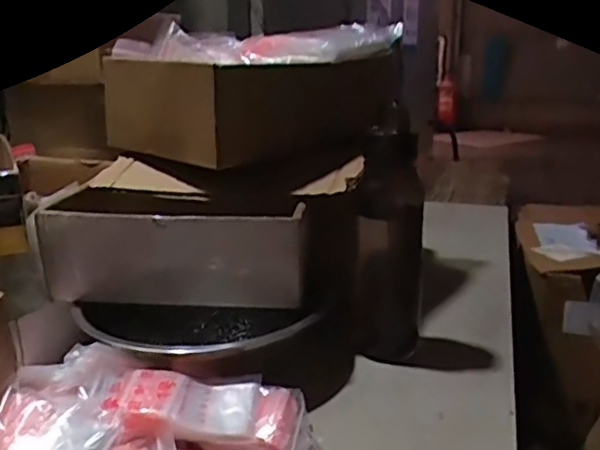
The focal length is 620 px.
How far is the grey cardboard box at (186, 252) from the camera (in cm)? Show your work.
Endpoints: (39, 254), (303, 264)
True span ≈ 26.3 cm
Apparent span = sqrt((303 - 39)^2 + (264 - 254)^2) = 264 px
Distance = focal length * true span / apparent span = 620 * 26.3 / 264 = 61.8 cm
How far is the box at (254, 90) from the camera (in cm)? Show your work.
Endpoints: (105, 94), (399, 96)
True span ≈ 37.1 cm
Apparent span = sqrt((399 - 105)^2 + (96 - 94)^2) = 294 px
Distance = focal length * true span / apparent span = 620 * 37.1 / 294 = 78.2 cm
